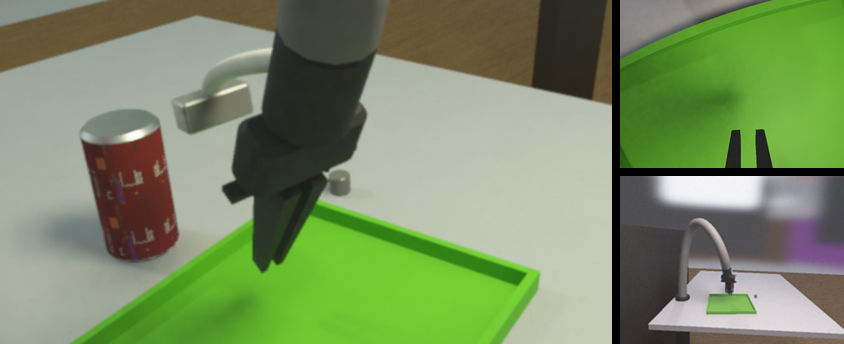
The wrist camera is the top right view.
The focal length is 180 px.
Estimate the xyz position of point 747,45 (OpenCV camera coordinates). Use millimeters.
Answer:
(12, -31, 137)

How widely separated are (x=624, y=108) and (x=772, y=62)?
0.469ft

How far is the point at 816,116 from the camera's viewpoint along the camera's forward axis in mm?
142

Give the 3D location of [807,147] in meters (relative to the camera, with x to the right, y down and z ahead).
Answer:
(0.069, 0.060, 0.146)

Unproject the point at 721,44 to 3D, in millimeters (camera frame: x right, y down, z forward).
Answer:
(-9, -31, 137)

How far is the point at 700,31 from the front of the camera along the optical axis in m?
0.12

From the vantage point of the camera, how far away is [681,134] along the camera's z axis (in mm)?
148

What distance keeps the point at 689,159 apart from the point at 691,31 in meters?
0.11

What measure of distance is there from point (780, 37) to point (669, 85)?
0.10 m

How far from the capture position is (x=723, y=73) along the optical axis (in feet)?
0.46

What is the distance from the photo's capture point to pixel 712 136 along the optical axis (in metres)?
0.15

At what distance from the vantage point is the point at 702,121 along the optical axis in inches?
5.74

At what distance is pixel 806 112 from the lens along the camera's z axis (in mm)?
142

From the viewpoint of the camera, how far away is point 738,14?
0.12 meters

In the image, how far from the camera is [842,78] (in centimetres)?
13.7
